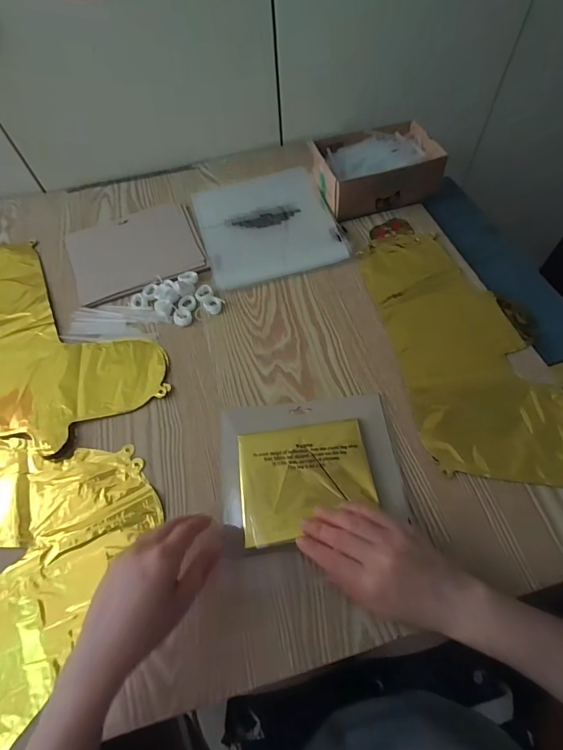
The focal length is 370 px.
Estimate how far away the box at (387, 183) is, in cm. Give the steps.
Edge pixels: (317, 183), (447, 152)
Real span ≈ 21.6 cm
Span in pixels = √((447 − 317)² + (183 − 152)²) = 134 px
Distance from the camera = focal length × real span ÷ span in pixels = 370 × 21.6 ÷ 134 = 59.6 cm
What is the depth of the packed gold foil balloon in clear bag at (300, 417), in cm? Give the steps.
Edge pixels: (220, 487), (395, 453)
Real span ≈ 19.6 cm
Span in pixels = √((395 − 220)² + (487 − 453)²) = 178 px
Distance from the camera = focal length × real span ÷ span in pixels = 370 × 19.6 ÷ 178 = 40.7 cm
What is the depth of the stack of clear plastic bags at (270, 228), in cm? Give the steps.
Edge pixels: (203, 246), (331, 213)
Real span ≈ 21.3 cm
Span in pixels = √((331 − 203)² + (246 − 213)²) = 132 px
Distance from the camera = focal length × real span ÷ span in pixels = 370 × 21.3 ÷ 132 = 59.7 cm
